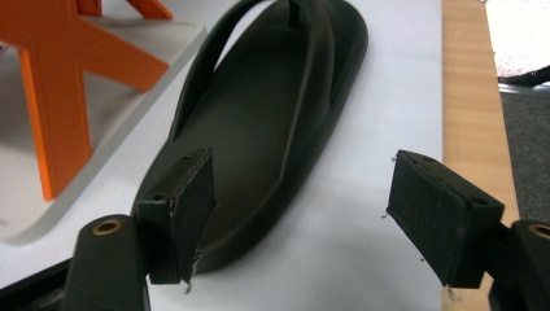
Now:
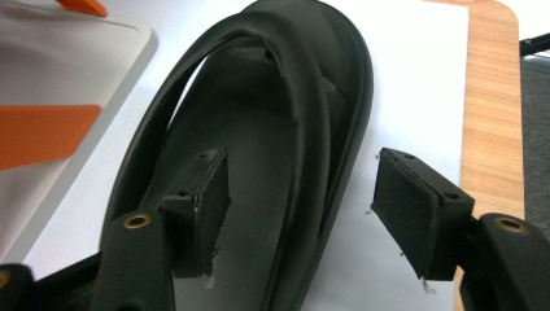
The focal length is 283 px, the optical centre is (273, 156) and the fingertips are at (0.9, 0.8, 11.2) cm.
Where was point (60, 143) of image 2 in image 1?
[142, 78]
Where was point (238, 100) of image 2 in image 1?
[267, 50]
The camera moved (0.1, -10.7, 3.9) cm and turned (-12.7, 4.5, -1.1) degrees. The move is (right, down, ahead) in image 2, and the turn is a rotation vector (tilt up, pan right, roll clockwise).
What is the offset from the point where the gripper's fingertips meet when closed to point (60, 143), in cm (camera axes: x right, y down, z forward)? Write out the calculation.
In image 1: (142, 78)
Lens distortion: small
With the camera's turn undone = (142, 78) rotated by (12.7, -4.5, 1.1) degrees = (102, -4)
Parallax in y = -4 − 143 = -147 px
Pixels from centre = -4 − 156 = -160 px
Depth = (focal length × move down − pixels from centre × move ahead) / parallax = (283 × (-10.7) − (-160) × 3.9) / (-147) = (-3028.1 − (-624)) / (-147) = -2404.1 / (-147) = 16.4 cm
Right of the camera ≈ -12.5 cm
Down from the camera ≈ -0.8 cm
From the fingertips = (right, down, depth) − fingertips = (-12.5, -0.8, 16.4) − (0.9, 0.8, 11.2) = (-13.4, -1.6, 5.2) cm
If I closed now, would that point be between the fingertips? no
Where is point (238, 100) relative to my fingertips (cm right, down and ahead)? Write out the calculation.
In image 1: (267, 50)
Lens distortion: small
With the camera's turn undone = (267, 50) rotated by (12.7, -4.5, 1.1) degrees = (245, -31)
Parallax in y = -31 − 100 = -131 px
Pixels from centre = -31 − 156 = -187 px
Depth = (focal length × move down − pixels from centre × move ahead) / parallax = (283 × (-10.7) − (-187) × 3.9) / (-131) = (-3028.1 − (-729.3)) / (-131) = -2298.8 / (-131) = 17.5 cm
Right of the camera = (x − centre x) × depth / focal length = (238 − 273) × 17.5 / 283 = -2.2 cm
Down from the camera = (y − centre y) × depth / focal length = (100 − 156) × 17.5 / 283 = -3.5 cm
From the fingertips = (right, down, depth) − fingertips = (-2.2, -3.5, 17.5) − (0.9, 0.8, 11.2) = (-3.1, -4.3, 6.3) cm
If I closed now, would that point be between the fingertips? no
